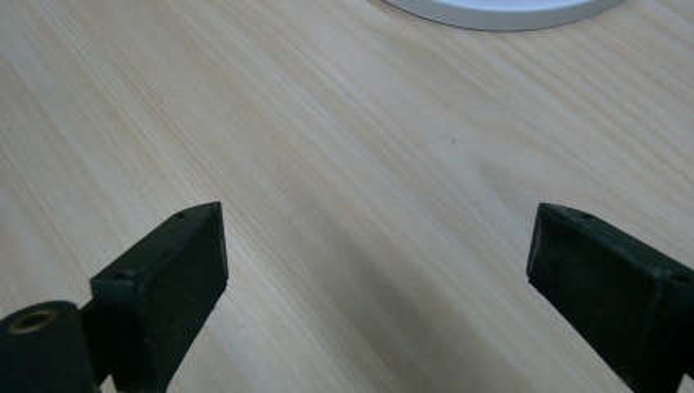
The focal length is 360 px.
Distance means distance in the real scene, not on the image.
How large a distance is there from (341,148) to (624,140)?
0.413 ft

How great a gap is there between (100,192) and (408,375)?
158 millimetres

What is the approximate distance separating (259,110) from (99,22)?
0.354 ft

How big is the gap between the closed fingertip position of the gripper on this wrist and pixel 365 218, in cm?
4.2

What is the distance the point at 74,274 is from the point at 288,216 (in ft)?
0.319

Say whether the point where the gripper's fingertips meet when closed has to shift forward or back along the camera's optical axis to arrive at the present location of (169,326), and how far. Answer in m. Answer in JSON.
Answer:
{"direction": "back", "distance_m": 0.045}

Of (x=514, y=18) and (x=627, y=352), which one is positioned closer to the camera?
(x=627, y=352)

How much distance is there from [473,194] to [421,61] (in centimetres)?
7.0

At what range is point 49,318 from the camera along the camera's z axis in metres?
0.052

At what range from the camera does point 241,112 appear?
171mm

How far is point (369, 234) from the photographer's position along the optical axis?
0.152 metres

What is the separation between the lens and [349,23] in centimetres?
18.1

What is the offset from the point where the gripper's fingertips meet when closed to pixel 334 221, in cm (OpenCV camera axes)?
(-1.4, 0.5, 4.2)

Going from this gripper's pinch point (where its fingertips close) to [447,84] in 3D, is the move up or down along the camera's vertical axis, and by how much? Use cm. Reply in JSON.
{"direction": "up", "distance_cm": 6.0}

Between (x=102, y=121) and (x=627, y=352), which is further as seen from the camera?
(x=102, y=121)

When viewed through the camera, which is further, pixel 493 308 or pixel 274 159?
pixel 274 159

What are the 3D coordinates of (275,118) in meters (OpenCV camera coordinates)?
(-0.034, -0.037, 0.169)

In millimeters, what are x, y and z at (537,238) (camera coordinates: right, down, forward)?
(50, 11, 93)

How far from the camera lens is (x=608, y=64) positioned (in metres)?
0.166

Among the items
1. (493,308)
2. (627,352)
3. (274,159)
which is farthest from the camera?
(274,159)

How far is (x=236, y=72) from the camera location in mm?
177

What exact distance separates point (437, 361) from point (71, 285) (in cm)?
15.8

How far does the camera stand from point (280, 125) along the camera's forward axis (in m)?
0.168

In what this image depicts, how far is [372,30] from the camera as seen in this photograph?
17.9cm

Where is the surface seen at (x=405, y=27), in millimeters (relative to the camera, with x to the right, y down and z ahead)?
(29, -85, 178)

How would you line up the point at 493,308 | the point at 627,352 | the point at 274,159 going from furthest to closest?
the point at 274,159, the point at 493,308, the point at 627,352

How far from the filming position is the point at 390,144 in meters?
0.162
